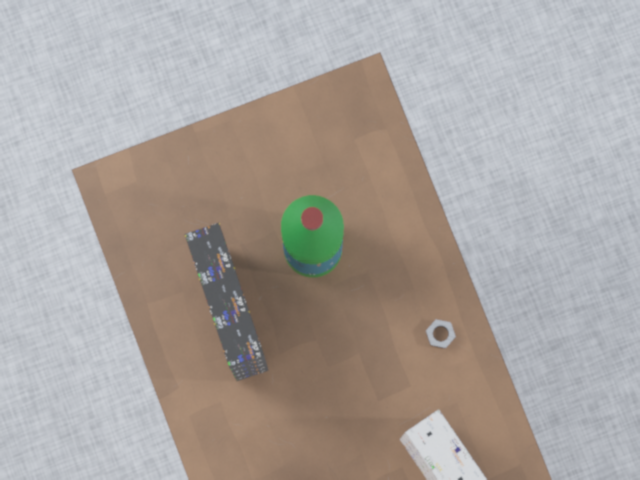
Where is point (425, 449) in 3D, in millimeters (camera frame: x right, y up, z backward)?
(146, -289, -2942)

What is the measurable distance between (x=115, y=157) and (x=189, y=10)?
965 mm

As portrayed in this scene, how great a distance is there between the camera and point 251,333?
2903 millimetres

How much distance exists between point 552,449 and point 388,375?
92.3 cm

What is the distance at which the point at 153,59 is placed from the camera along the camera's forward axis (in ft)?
13.49

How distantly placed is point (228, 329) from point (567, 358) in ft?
4.20

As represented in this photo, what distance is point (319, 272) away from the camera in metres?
3.14

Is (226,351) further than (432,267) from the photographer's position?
No

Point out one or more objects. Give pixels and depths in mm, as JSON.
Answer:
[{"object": "nut", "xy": [446, 327], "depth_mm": 3162}]

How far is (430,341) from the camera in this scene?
3.16 metres

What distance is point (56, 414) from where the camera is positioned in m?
4.02

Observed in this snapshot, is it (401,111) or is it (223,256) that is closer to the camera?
(223,256)

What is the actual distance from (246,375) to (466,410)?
1.090 ft

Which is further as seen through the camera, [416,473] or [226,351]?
[416,473]

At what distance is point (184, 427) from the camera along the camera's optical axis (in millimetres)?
3162

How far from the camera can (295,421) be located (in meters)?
3.16

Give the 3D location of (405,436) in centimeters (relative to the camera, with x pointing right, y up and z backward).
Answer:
(12.0, -27.7, -300.2)

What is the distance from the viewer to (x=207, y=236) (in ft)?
9.59
